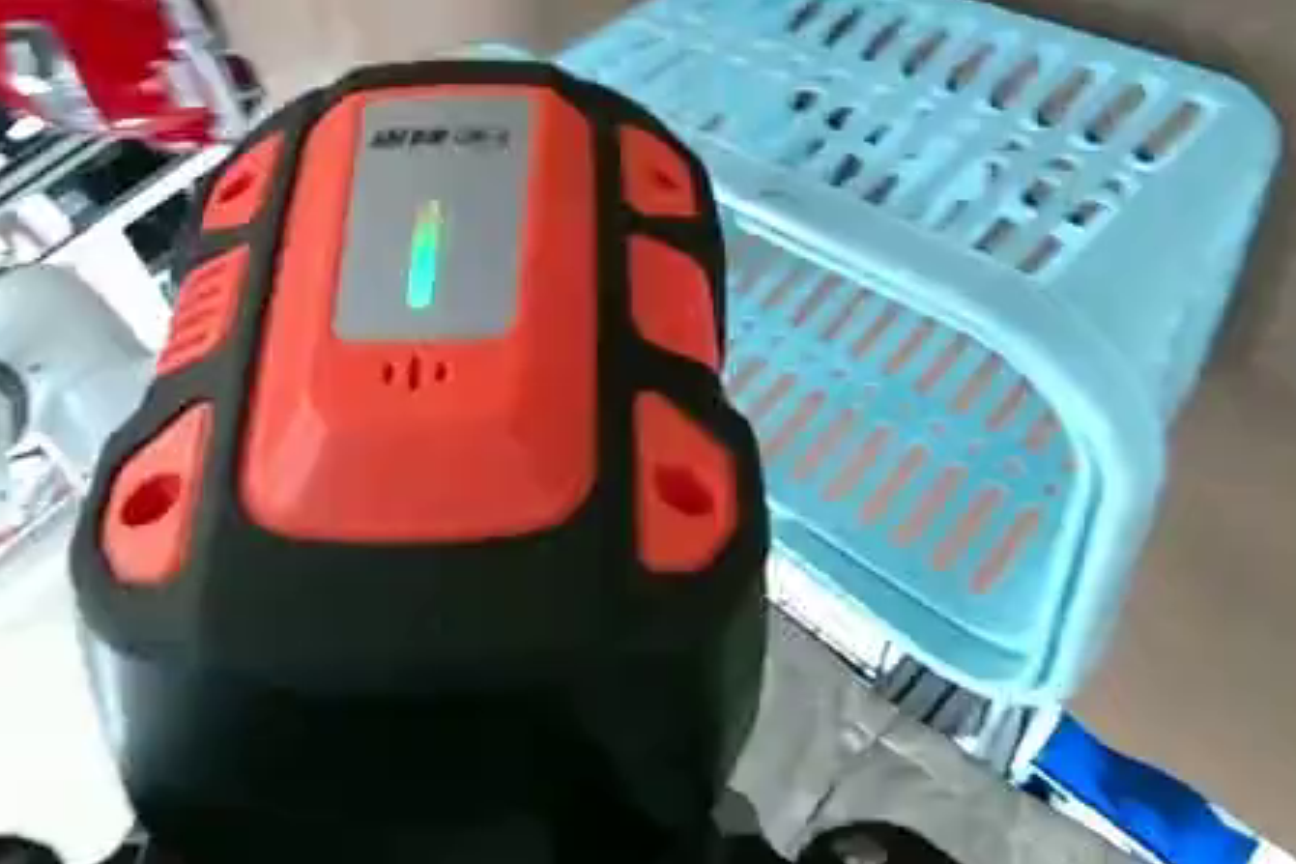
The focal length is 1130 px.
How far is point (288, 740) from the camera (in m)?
0.092
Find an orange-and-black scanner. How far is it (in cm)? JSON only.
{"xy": [421, 546], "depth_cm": 9.9}
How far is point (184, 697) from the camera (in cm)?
9.2
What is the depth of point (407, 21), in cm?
85.5
